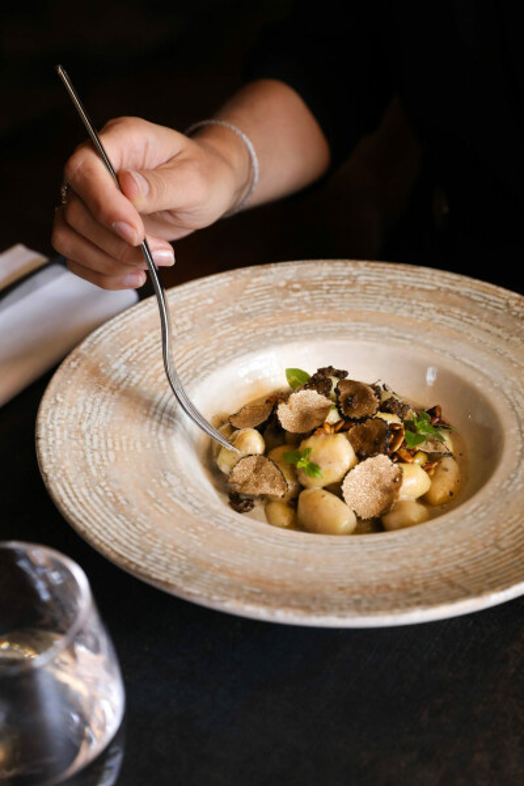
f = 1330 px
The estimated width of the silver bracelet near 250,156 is 5 cm.
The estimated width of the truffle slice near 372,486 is 3 cm.
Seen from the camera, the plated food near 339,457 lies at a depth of 61 cm.
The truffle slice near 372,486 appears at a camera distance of 61 cm.
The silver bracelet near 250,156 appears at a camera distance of 83 cm.
